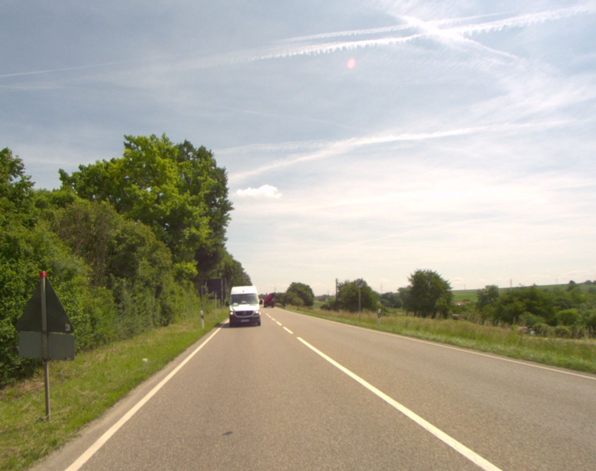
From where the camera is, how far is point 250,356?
10.8 metres

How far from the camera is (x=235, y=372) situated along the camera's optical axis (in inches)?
334

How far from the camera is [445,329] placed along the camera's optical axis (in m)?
18.2

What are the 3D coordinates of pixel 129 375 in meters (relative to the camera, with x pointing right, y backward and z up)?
(-3.89, -7.72, -3.13)

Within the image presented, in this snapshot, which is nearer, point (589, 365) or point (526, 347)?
point (589, 365)

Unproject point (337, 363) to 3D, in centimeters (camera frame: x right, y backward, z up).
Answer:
(92, -925, -319)

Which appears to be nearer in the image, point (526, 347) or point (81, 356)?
point (81, 356)

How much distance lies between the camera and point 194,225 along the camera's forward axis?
110ft

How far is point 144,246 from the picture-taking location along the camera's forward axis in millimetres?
16695

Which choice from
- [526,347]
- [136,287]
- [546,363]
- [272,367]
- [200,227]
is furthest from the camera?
[200,227]

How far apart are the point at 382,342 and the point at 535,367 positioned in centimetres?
544

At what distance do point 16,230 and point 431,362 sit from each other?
10790mm

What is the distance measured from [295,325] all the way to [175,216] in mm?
15672

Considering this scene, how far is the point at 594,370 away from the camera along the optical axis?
8633mm

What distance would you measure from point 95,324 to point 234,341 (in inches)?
219

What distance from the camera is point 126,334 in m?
13.6

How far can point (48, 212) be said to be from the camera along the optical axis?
14561mm

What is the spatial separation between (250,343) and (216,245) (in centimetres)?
3153

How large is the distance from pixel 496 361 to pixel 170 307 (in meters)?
17.9

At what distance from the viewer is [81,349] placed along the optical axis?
32.7 feet

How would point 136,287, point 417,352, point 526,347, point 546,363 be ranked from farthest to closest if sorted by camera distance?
point 136,287 → point 526,347 → point 417,352 → point 546,363

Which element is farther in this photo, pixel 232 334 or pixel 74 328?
pixel 232 334

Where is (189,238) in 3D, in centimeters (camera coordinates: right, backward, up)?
(-969, -3197, -23)
